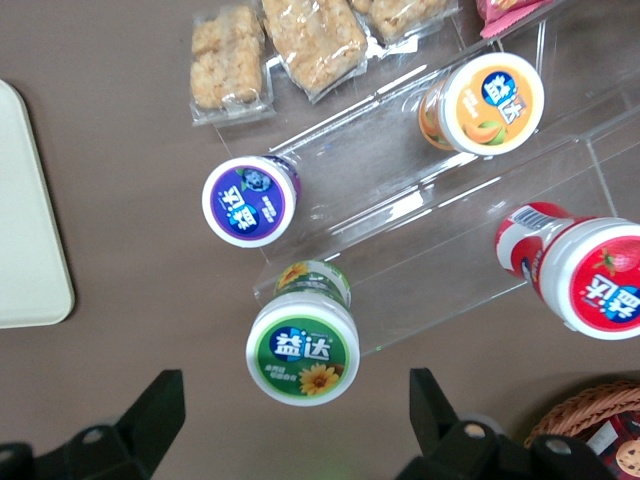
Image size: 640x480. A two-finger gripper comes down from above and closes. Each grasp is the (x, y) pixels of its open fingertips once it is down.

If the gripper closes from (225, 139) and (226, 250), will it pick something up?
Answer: Yes

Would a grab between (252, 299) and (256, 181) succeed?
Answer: No

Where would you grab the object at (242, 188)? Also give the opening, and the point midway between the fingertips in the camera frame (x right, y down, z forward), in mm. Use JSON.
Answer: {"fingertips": [[227, 146], [286, 246]], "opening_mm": 76, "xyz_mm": [-44, -29, 257]}

